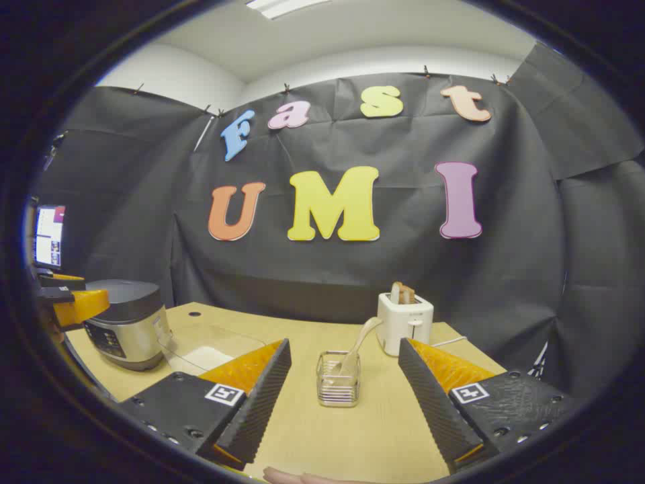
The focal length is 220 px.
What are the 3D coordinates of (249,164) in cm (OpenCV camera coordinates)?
(-36.7, -44.6, 100.8)

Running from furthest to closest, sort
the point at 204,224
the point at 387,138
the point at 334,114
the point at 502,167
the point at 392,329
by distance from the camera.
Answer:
the point at 204,224 → the point at 334,114 → the point at 387,138 → the point at 502,167 → the point at 392,329

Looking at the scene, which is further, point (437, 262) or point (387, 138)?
point (387, 138)

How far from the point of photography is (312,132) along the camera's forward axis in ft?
2.919

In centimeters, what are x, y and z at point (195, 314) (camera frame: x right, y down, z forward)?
(-53.2, 31.9, 75.8)

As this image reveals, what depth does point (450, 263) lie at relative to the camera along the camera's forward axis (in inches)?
24.83

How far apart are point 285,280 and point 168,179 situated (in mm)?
992

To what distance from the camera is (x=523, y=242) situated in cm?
51.5

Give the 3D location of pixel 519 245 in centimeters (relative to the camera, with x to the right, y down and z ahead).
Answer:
(65.5, -0.7, 52.5)

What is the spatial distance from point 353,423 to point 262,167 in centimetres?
108.9

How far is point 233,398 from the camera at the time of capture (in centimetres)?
6.0

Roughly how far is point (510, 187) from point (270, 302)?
103.2 cm

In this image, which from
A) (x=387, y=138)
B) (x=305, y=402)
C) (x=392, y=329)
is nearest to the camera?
(x=305, y=402)

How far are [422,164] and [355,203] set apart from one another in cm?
29.2

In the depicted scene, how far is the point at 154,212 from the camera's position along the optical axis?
956 mm

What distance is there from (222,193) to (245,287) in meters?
0.546

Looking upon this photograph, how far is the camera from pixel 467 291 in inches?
24.14

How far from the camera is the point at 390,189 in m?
0.714

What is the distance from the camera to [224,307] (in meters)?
0.913

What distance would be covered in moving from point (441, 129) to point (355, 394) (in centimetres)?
95.8

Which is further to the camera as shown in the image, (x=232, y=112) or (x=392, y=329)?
(x=232, y=112)

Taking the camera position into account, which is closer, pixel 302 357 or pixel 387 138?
pixel 302 357

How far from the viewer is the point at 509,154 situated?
529 millimetres
